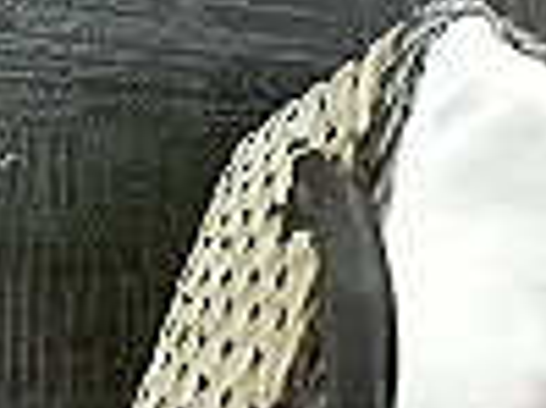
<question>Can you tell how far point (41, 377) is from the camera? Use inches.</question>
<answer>10.1 in</answer>
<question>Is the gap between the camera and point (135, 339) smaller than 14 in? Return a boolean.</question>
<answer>True</answer>
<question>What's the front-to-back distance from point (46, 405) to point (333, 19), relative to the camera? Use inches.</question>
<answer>5.3 in</answer>
